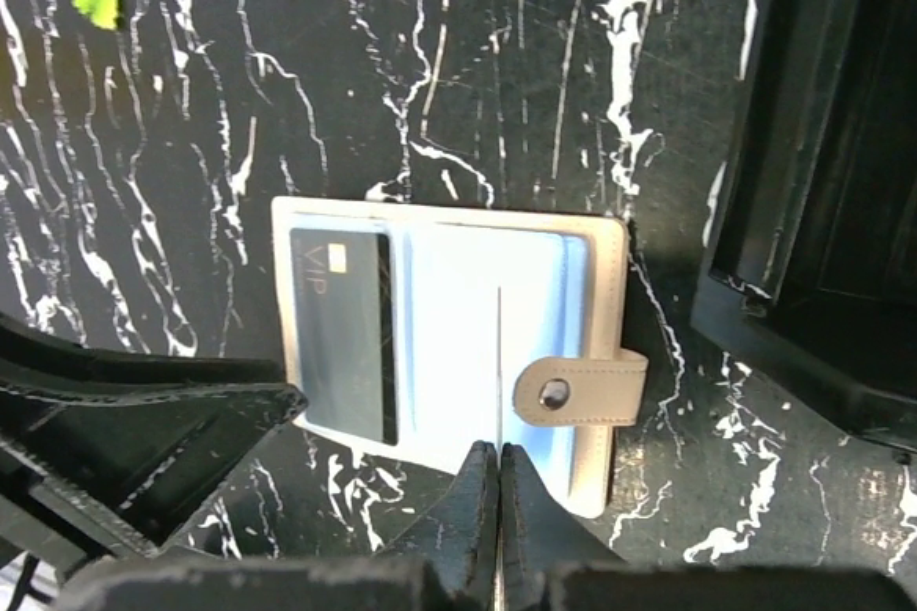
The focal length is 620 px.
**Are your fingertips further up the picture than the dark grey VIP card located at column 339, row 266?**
nope

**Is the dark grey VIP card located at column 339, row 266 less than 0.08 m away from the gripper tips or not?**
nope

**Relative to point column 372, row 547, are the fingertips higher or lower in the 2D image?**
higher

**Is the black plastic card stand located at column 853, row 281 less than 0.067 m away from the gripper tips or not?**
nope

